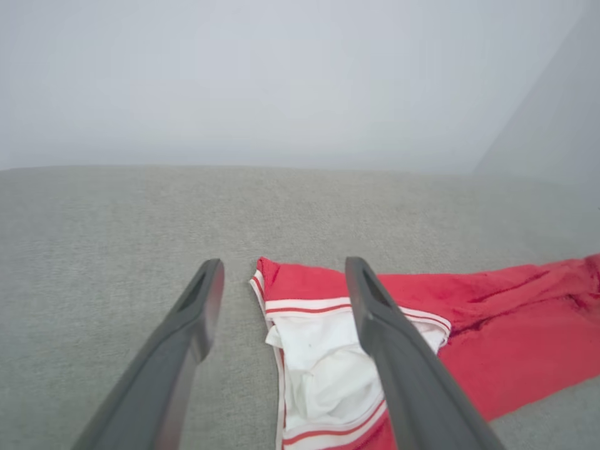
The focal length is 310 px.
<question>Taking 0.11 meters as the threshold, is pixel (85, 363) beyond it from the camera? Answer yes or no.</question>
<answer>yes</answer>
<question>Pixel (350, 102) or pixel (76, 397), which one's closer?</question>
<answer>pixel (76, 397)</answer>
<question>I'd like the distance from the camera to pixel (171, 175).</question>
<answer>0.391 meters</answer>
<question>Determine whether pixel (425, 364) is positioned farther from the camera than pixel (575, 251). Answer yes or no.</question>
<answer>no</answer>
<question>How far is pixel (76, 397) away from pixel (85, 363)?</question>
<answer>0.023 meters</answer>
